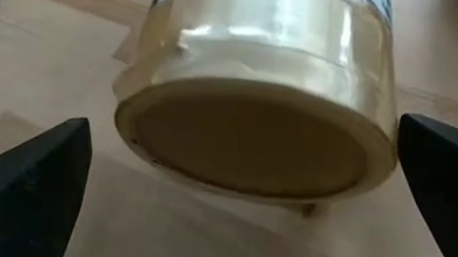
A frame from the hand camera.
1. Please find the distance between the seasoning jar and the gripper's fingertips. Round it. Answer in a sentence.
It's 4 cm.
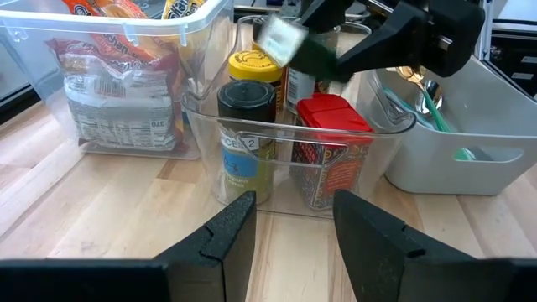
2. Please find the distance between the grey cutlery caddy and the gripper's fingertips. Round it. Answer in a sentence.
It's 19 cm.
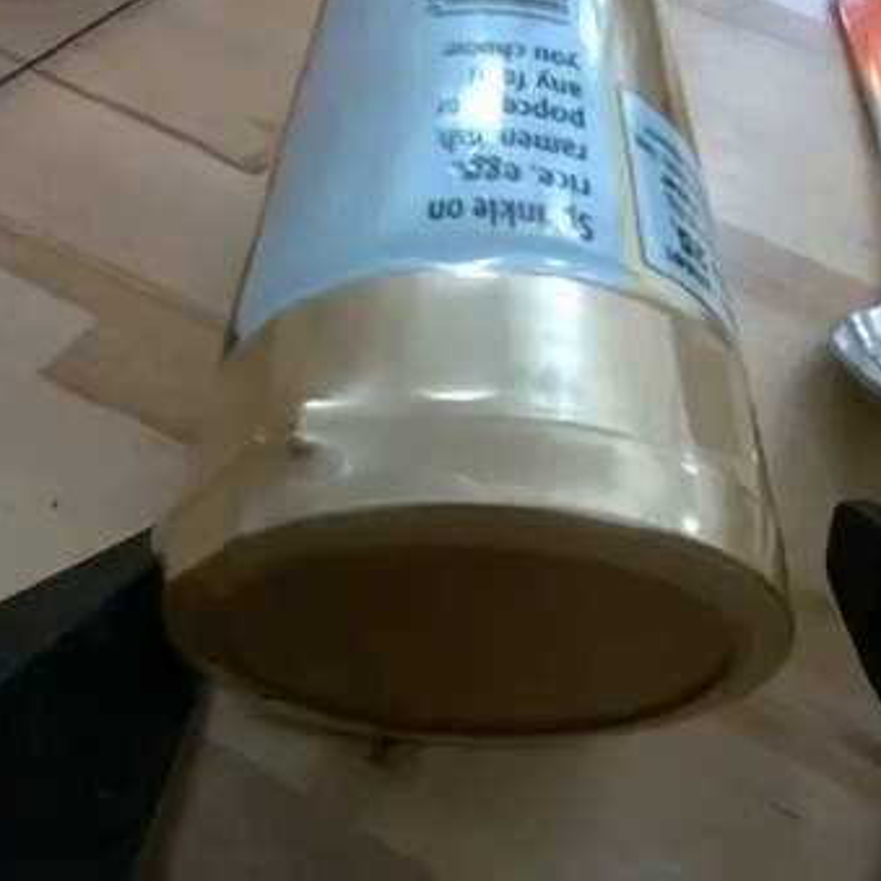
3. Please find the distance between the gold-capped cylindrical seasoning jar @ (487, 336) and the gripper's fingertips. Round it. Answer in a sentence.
It's 5 cm.
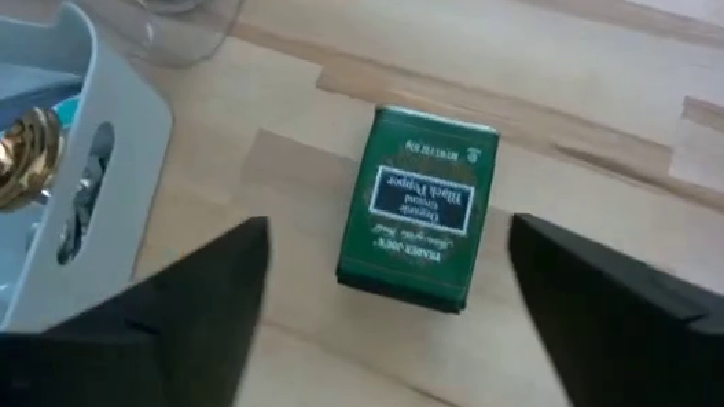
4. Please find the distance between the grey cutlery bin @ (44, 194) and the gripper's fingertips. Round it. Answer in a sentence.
It's 14 cm.
